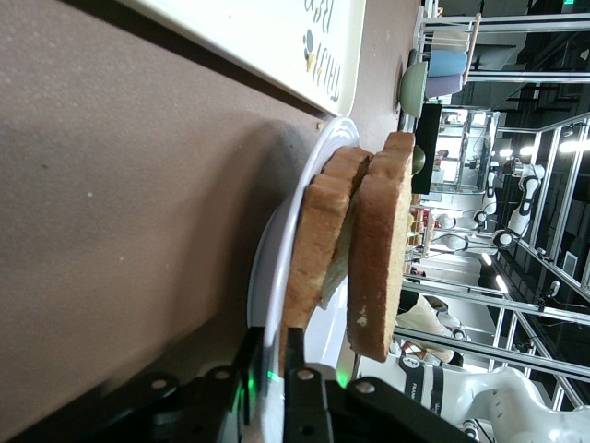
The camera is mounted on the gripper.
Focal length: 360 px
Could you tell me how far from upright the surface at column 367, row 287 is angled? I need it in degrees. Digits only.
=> 3
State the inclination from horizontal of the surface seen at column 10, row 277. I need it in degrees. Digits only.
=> 0
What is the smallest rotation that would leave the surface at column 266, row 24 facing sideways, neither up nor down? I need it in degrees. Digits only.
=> 90
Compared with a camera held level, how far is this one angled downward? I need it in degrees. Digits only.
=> 19
